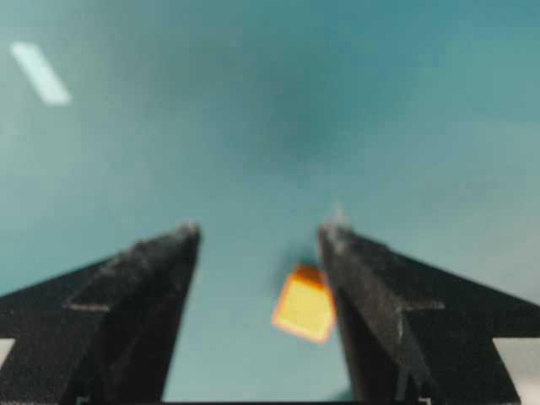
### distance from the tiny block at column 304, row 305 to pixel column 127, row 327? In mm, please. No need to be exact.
~182 millimeters.

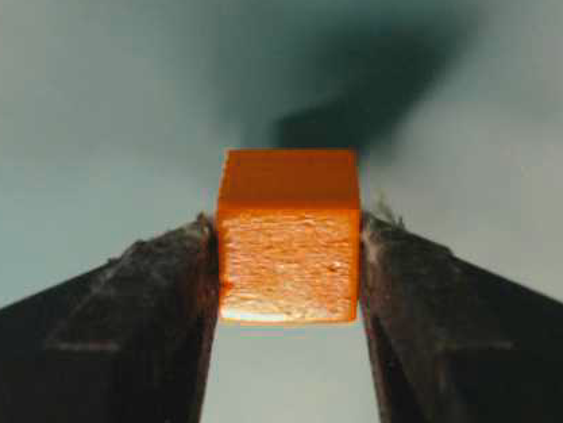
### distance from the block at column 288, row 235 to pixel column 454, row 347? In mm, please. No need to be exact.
~54 millimeters.

